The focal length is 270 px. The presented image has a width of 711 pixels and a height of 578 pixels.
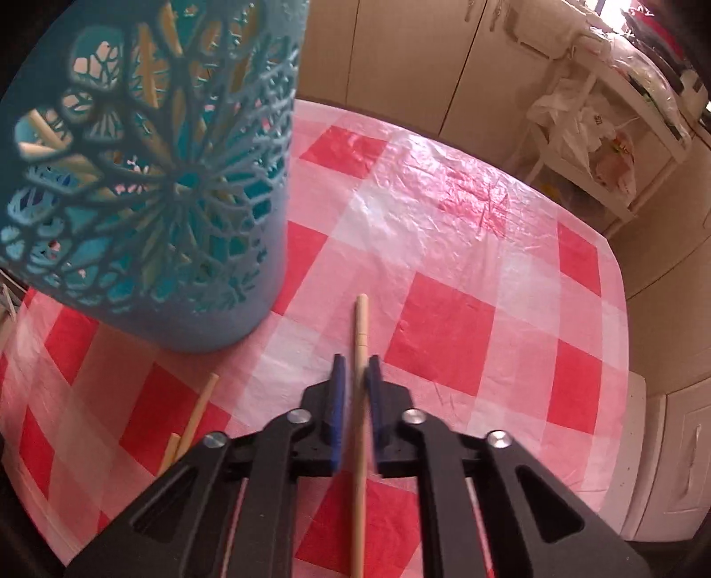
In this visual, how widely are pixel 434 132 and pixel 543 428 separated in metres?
0.986

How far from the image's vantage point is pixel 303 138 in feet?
0.745

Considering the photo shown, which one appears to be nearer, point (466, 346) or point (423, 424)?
point (423, 424)

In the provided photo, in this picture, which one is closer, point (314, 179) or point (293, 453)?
point (293, 453)

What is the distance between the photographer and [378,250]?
0.605 ft

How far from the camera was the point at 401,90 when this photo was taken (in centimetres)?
73.8

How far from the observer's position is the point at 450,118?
0.752m

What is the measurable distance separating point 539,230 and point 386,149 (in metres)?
0.168

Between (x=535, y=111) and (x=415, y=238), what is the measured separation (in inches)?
25.00

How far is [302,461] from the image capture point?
0.219ft

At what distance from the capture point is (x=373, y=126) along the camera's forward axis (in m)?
0.249

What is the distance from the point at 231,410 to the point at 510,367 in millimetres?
175

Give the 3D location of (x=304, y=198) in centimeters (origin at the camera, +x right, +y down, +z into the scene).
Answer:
(-4.0, -7.5, 19.5)

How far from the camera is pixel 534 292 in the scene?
18.6cm

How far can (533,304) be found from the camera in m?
0.181

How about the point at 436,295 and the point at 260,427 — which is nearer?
the point at 260,427

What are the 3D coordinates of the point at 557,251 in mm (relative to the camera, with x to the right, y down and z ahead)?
(192, -44, 208)
